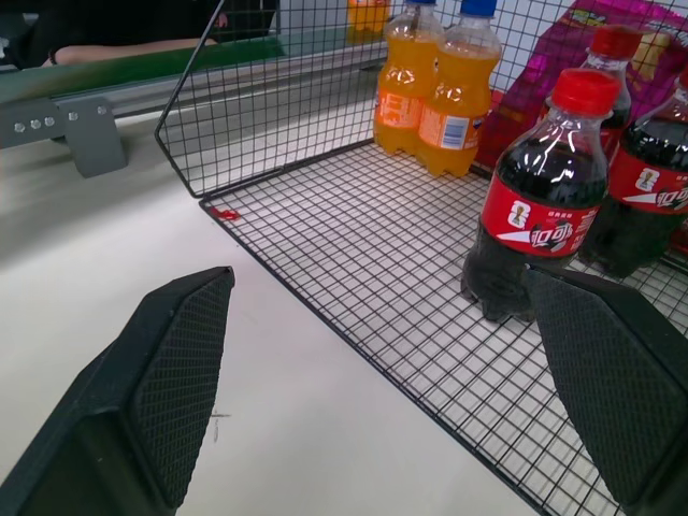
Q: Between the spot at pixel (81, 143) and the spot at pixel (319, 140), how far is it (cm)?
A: They're about 23.5cm apart.
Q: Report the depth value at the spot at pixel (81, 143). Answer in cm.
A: It's roughly 37.2cm from the lens.
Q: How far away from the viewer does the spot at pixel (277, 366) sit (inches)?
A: I'd say 9.7in.
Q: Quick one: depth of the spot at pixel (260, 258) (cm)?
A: It's roughly 31.6cm from the lens.
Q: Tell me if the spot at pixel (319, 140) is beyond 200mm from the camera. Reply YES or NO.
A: YES
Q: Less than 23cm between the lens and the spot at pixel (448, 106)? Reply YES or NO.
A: NO
